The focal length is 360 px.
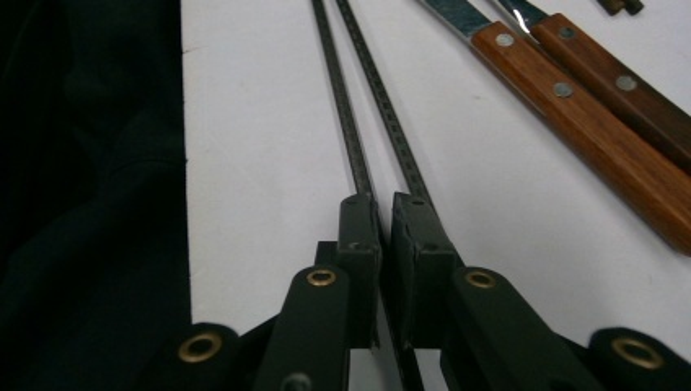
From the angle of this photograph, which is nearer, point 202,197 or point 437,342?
point 437,342

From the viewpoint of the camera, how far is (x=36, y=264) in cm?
17.3

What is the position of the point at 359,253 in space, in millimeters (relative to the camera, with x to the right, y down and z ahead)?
(3, 12, 71)

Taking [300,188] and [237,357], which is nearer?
[237,357]

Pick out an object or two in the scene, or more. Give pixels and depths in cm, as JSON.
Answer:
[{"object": "thin black chopsticks", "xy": [347, 114], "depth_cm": 12.7}]

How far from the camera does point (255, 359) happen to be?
5.8 centimetres

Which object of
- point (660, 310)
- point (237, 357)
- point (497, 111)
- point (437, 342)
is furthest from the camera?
point (497, 111)

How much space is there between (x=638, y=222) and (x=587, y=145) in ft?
0.093

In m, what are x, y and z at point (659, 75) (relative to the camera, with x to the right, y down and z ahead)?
(0.114, -0.044, 0.128)

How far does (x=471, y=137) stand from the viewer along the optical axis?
0.122 m

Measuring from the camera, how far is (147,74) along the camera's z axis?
22.8 cm

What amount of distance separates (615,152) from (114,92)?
27.0 centimetres

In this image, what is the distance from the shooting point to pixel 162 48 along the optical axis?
22.7 centimetres

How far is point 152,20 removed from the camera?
0.229m

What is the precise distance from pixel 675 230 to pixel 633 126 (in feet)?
0.114

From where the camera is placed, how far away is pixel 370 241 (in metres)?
0.073

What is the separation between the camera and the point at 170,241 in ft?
0.607

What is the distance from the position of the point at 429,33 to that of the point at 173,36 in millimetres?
173
